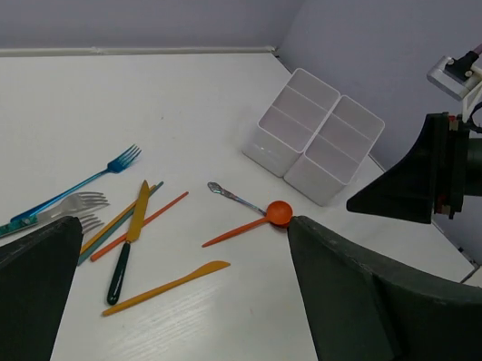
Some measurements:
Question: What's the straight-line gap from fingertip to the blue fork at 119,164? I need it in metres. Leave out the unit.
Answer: 0.412

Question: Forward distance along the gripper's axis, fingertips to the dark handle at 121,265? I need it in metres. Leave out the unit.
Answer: 0.116

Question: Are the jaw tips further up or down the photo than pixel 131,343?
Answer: up

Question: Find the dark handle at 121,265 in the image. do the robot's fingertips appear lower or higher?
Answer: higher

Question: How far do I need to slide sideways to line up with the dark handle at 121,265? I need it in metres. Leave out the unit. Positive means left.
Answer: 0.088

